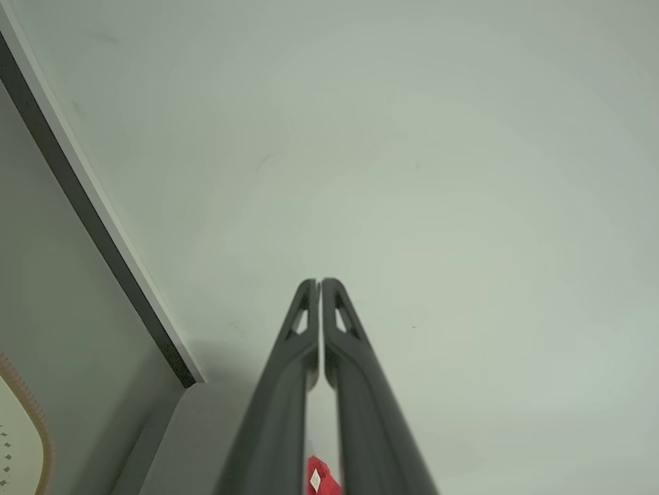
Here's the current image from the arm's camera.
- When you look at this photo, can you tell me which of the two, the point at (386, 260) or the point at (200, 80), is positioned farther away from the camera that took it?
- the point at (386, 260)
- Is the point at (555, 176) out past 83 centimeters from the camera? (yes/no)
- no
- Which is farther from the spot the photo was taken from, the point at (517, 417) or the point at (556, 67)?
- the point at (517, 417)
